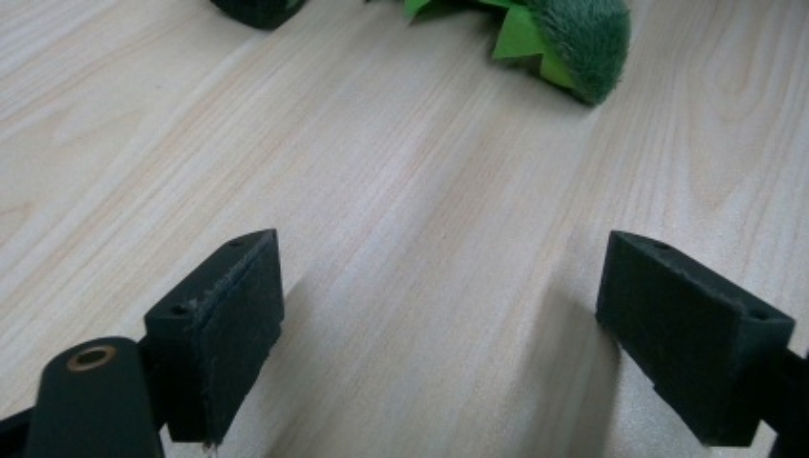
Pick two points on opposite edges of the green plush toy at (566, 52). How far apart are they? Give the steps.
Actual size ≈ 4.0 cm
Edge pixels: (495, 52), (626, 52)
Size in the image = 626 − 495 = 131 px
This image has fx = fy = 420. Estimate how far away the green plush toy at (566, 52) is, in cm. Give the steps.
Distance from the camera = focal length × actual size ÷ size in the image = 420 × 4.0 ÷ 131 = 12.8 cm
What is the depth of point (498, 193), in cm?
12.0
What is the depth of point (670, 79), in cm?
14.3
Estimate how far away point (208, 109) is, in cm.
13.5
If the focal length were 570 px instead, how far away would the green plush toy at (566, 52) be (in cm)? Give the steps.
Distance from the camera = focal length × actual size ÷ size in the image = 570 × 4.0 ÷ 131 = 17.4 cm
